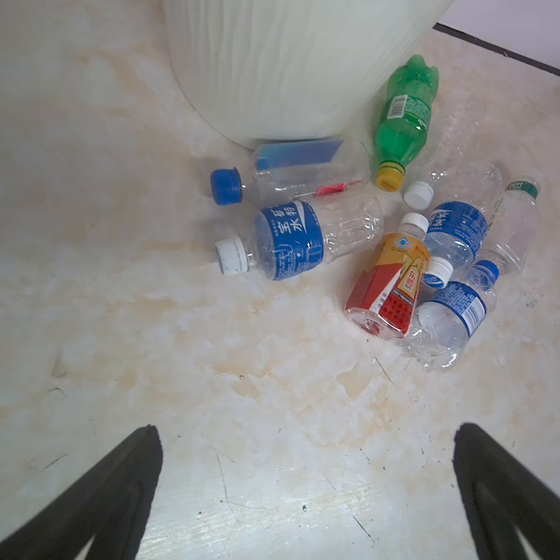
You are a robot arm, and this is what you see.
To list the blue-labelled bottle at (x=313, y=230) ahead of the green bottle at (x=400, y=136) when naming things across the image from one edge to the other, which edge, left or right, do you begin at? Answer: left
If this photo were turned upside down, would the green bottle at (x=400, y=136) show up to the left or right of the blue-labelled bottle at (x=313, y=230)? Answer: left
